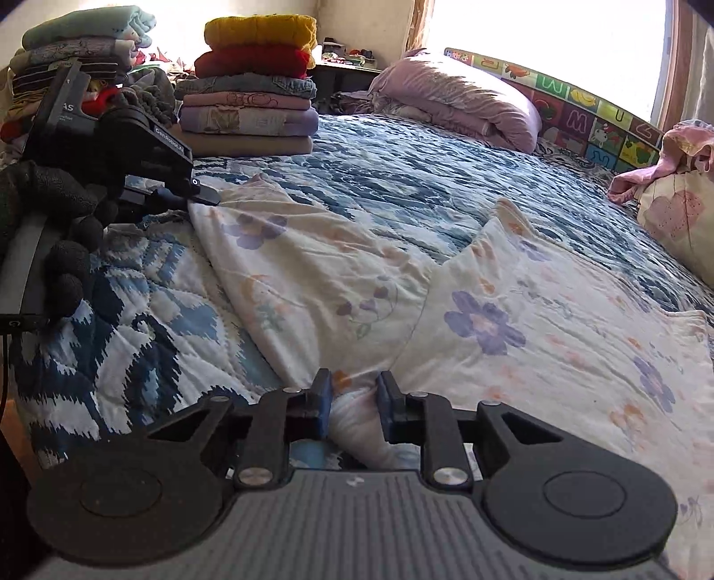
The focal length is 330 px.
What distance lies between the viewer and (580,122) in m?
1.14

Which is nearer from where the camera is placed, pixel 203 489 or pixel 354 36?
pixel 203 489

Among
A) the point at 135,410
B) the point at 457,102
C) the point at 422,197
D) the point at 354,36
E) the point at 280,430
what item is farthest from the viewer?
the point at 354,36

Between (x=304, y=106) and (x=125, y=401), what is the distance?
1.531 feet

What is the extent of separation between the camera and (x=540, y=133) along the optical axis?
1308mm

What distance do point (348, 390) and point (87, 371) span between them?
142mm

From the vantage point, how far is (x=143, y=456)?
0.178ft

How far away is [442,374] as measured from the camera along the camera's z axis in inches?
6.10

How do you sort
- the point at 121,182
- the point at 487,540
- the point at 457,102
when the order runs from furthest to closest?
the point at 457,102
the point at 121,182
the point at 487,540

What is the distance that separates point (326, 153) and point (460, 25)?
5.265ft

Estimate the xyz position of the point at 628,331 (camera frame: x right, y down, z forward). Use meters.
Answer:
(0.234, 0.025, 0.208)

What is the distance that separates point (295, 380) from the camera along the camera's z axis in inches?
5.85

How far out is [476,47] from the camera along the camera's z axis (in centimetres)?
128.9

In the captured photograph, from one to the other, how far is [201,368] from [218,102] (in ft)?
1.39

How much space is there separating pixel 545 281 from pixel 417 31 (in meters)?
1.88

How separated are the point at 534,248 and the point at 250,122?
411mm

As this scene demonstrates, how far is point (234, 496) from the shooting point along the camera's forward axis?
0.165 feet

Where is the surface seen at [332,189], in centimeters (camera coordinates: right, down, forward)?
(-2.2, -12.4, 35.5)

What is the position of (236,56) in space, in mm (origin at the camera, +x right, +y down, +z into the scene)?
(-174, -369, 377)

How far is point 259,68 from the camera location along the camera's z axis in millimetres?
392

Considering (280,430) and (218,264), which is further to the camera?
(218,264)

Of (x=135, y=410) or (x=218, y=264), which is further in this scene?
(x=218, y=264)

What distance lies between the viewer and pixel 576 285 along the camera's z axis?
25.2 centimetres
